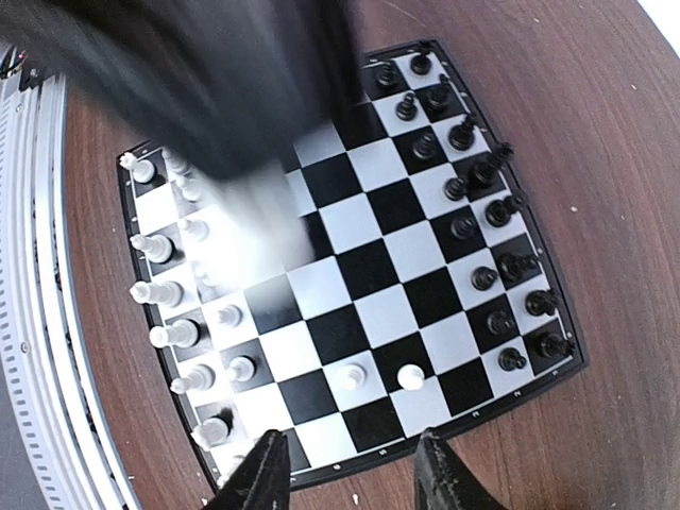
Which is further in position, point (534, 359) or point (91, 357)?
point (91, 357)

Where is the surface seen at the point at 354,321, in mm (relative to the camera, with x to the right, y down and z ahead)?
(5, 43, 221)

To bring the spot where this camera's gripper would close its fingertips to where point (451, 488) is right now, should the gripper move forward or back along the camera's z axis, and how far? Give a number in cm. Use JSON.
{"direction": "back", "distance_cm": 3.2}

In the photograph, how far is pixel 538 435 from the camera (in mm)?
218

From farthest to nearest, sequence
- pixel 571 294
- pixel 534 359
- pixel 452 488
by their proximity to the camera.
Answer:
pixel 571 294 > pixel 534 359 > pixel 452 488

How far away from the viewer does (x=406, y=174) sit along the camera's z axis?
23.4 centimetres

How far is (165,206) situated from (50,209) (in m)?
0.153

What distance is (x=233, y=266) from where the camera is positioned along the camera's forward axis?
9.01 inches

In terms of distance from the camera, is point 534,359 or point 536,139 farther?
point 536,139

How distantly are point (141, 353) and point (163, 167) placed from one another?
142 millimetres

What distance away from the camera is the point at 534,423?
220 millimetres

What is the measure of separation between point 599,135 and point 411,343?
246 mm

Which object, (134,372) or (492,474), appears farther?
(134,372)

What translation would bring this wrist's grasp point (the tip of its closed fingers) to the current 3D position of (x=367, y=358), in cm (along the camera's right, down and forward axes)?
(1.2, 1.1, 12.5)

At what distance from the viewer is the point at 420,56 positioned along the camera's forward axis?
242mm

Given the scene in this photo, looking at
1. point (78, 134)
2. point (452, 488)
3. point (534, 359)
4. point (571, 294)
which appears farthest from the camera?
point (78, 134)

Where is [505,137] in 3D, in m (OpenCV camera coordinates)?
(0.125, -0.090, 0.254)

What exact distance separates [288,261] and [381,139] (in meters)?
0.104

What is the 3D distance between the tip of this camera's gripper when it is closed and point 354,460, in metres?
0.140

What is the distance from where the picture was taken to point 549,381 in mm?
209

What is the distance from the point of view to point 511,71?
0.867 ft

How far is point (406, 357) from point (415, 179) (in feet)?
0.379

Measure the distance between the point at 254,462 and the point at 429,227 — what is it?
0.605 feet

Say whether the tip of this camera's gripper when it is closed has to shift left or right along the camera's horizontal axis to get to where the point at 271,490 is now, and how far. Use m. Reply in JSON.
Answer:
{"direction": "left", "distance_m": 0.019}

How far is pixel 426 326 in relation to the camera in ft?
0.717

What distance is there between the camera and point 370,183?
0.768ft

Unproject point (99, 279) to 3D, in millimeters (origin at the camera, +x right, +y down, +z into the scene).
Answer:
(-202, 23, 248)
